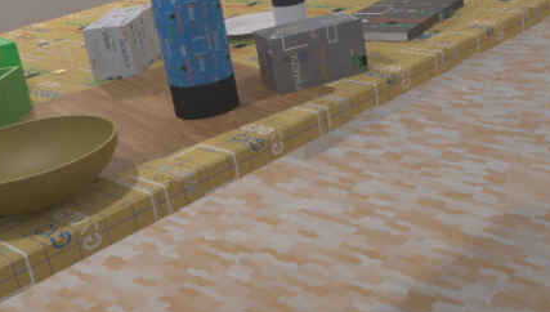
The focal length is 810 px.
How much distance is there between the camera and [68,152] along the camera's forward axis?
2.796 ft

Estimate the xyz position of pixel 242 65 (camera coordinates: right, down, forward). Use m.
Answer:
(-0.044, -0.126, 1.125)

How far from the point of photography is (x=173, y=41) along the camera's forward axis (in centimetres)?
90.5

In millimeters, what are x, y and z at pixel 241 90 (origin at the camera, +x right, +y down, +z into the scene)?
(-41, -81, 1013)

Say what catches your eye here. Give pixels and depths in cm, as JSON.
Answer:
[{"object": "bowl", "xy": [21, 160], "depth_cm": 85.3}, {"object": "box", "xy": [311, 52], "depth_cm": 96.6}]

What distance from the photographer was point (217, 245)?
2.357m

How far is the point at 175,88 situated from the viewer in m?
0.932

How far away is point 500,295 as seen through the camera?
1.866 meters

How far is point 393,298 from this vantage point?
1.941 m

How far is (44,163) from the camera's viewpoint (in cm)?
85.2

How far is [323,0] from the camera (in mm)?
1455

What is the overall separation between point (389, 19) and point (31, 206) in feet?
2.065
